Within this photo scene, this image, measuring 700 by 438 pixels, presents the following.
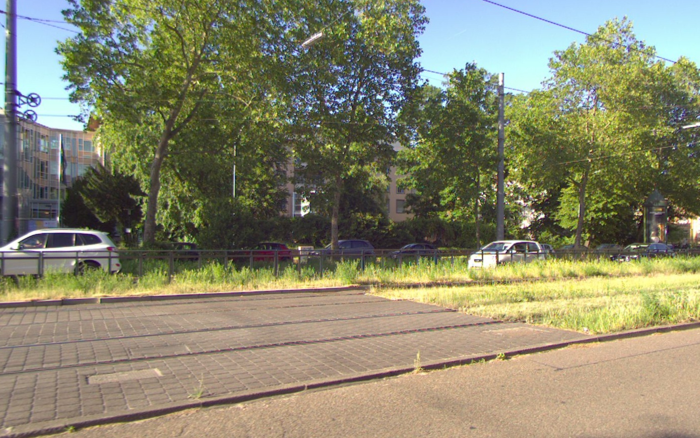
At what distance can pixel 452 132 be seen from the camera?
34350 mm

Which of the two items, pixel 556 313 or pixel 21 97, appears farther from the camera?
pixel 21 97

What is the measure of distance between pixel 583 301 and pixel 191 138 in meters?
17.3

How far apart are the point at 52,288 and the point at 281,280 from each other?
520cm

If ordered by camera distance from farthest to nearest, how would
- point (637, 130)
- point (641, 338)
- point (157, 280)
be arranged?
point (637, 130), point (157, 280), point (641, 338)

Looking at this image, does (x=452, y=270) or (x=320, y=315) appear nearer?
(x=320, y=315)

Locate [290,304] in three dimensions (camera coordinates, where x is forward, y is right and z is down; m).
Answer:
(9.38, -1.14, 1.57)

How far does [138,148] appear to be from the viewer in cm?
3576

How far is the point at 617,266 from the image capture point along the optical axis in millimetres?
19437

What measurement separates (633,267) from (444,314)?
1495 cm

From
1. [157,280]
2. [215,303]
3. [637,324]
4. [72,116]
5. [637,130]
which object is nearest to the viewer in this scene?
[637,324]

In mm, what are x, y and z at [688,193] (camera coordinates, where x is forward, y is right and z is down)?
(43813, 29256, -2085)

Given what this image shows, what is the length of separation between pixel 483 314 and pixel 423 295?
2.30 m

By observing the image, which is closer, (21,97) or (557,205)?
(21,97)

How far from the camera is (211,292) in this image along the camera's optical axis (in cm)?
1113

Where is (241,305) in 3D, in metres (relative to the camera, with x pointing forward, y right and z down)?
(9.27, -2.05, 1.56)

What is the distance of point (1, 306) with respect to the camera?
873 cm

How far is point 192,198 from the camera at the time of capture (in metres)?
39.6

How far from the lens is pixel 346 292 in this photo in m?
11.5

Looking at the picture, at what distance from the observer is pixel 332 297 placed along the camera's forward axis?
416 inches

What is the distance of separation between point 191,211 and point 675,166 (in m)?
41.0

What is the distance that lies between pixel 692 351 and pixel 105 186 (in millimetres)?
50580

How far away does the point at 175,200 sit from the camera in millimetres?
38336
